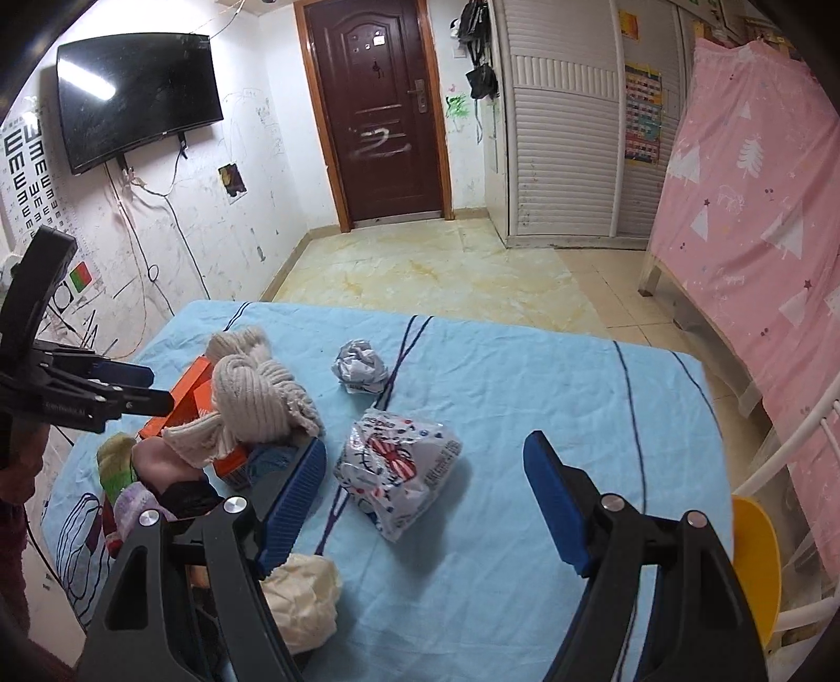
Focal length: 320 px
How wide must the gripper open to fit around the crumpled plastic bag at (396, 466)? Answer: About 5.3cm, judging by the image.
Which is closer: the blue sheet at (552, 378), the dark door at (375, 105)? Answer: It's the blue sheet.
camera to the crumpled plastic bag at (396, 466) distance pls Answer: Estimated at 14.2cm.
